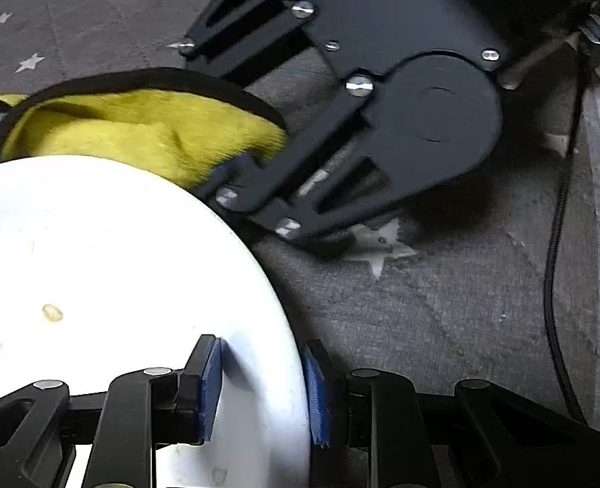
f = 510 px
Prompt: How far from the camera would you say the spot at pixel (533, 454) is?
Response: 6.8 cm

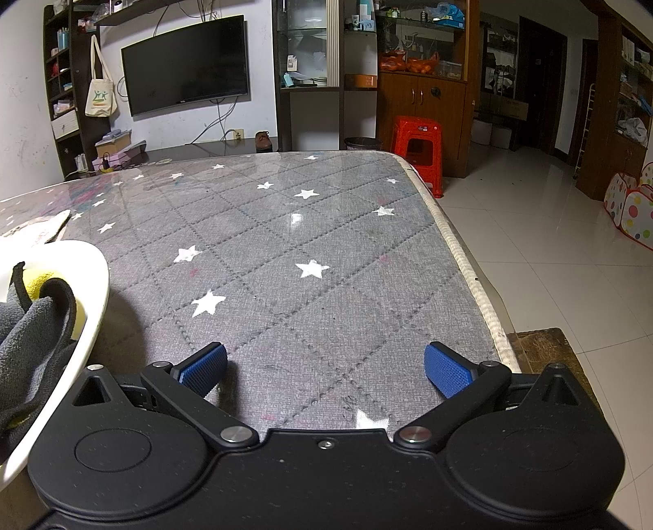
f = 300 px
Prompt: How far from the camera would you say the spot at pixel (439, 219) is?
Response: 27.2 cm

